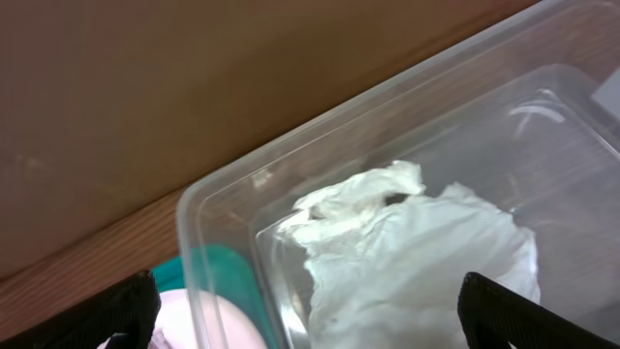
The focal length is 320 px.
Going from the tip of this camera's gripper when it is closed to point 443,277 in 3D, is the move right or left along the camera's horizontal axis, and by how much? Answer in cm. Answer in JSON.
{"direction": "right", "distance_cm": 9.0}

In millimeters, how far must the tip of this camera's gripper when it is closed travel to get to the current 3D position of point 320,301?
162

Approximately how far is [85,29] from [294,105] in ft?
0.56

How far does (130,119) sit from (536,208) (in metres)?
0.32

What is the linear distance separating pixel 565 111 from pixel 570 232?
3.95 inches

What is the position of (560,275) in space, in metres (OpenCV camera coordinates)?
(0.176, 0.072, 0.217)

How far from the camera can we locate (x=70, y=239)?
355 mm

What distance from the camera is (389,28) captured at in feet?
0.89

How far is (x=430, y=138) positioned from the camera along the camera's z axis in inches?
11.13

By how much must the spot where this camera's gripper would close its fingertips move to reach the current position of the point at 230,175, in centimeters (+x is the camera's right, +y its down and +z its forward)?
(-5.1, -3.3, 11.4)

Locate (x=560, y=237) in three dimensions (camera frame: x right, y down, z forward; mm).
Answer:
(183, 46, 226)

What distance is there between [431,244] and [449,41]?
0.704ft

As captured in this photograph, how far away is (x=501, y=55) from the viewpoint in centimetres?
22.1

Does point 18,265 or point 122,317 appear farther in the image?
point 18,265

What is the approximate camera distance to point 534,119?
26.1 cm

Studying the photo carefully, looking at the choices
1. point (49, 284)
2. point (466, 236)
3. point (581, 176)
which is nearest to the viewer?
point (466, 236)

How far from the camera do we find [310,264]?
240 mm

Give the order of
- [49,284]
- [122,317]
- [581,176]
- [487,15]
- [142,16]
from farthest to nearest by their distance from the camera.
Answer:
[49,284] > [487,15] > [581,176] > [142,16] > [122,317]

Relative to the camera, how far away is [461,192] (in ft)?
0.80

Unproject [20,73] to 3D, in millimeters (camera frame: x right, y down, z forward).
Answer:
(-173, -60, 189)

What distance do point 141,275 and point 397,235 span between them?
177 millimetres

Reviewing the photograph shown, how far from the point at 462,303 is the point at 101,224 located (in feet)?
1.25

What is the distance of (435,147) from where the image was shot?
27.9cm

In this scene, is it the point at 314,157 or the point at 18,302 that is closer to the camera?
the point at 314,157

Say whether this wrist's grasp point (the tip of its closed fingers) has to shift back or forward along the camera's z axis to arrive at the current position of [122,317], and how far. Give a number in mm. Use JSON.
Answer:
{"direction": "back", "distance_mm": 17}

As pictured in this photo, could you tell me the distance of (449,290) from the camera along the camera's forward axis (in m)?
0.20

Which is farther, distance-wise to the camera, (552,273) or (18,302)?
(18,302)
